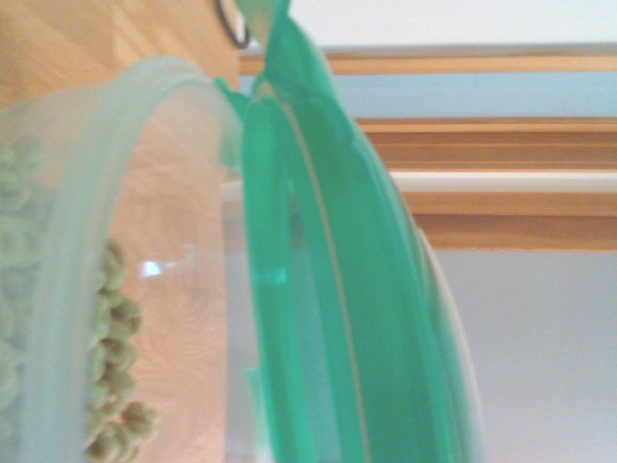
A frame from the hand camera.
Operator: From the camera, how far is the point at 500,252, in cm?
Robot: 211.3 centimeters.
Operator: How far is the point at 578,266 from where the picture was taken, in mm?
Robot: 2047 millimeters.
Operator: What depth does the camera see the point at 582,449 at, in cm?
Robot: 195.3 centimeters.
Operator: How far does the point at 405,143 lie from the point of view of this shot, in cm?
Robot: 210.6 centimeters.
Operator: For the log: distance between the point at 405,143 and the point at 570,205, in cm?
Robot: 54.7 centimeters.
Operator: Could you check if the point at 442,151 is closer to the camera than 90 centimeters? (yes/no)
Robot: No.
